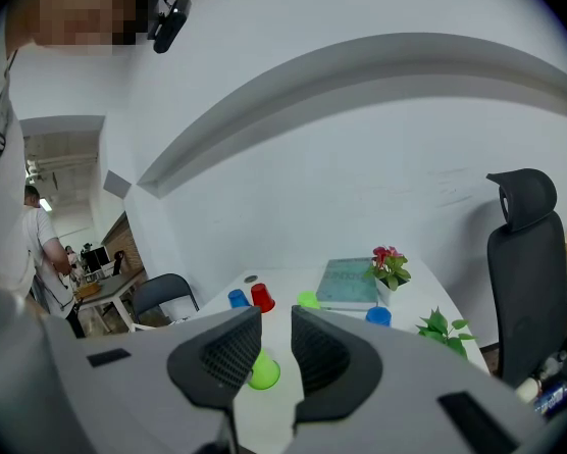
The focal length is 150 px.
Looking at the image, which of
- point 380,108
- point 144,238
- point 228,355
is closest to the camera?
point 228,355

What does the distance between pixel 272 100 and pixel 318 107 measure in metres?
0.188

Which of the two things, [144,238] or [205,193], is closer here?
[205,193]

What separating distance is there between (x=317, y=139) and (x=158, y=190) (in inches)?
46.42

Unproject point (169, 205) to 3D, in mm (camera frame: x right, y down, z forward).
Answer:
(-818, -160, 954)

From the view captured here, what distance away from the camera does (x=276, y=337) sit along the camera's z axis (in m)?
0.340

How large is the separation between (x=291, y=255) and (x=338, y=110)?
0.602 metres

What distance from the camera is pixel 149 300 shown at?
2.599 ft

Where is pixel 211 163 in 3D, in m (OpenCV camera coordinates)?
(-0.364, -0.326, 0.713)

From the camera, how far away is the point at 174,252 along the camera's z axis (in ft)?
3.466

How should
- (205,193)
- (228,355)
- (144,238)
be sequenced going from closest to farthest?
(228,355)
(205,193)
(144,238)

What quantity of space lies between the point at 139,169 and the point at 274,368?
125.3 cm

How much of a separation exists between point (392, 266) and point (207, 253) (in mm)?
952

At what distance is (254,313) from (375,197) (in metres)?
0.549

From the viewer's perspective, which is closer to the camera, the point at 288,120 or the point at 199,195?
the point at 288,120

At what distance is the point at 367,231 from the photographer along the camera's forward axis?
53.3 cm

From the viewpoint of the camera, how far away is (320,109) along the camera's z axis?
0.476 metres

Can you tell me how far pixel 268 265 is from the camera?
745 mm

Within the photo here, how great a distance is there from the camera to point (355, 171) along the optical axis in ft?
1.631

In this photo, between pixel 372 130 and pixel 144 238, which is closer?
pixel 372 130

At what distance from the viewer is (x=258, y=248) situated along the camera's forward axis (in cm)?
74.1

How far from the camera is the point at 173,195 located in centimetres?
90.6

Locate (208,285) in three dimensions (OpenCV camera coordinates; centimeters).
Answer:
(-54.6, 42.5, 101.4)
